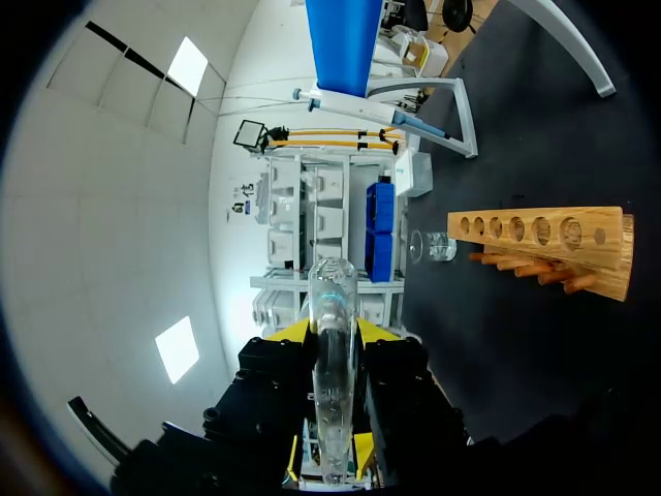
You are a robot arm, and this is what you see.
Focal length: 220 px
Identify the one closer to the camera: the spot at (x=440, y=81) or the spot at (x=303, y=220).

The spot at (x=440, y=81)

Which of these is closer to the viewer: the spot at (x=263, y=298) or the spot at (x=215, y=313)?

The spot at (x=263, y=298)

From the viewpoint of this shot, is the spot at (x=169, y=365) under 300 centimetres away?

Yes

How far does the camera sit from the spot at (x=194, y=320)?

207 centimetres

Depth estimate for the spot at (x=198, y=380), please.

190 centimetres

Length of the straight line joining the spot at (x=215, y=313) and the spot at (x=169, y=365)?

114 centimetres

